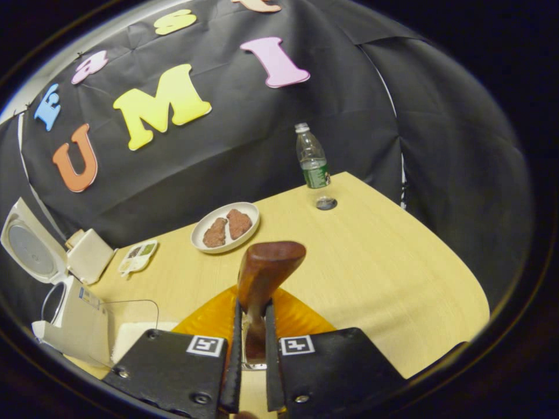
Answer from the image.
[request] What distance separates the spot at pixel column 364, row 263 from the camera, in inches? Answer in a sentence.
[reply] From the viewpoint of this photo, the spot at pixel column 364, row 263 is 10.4 inches away.
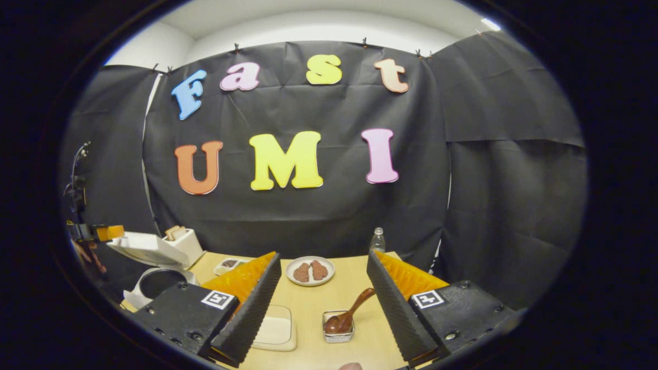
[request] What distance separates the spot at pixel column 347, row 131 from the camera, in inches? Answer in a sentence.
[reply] From the viewpoint of this photo, the spot at pixel column 347, row 131 is 33.1 inches away.
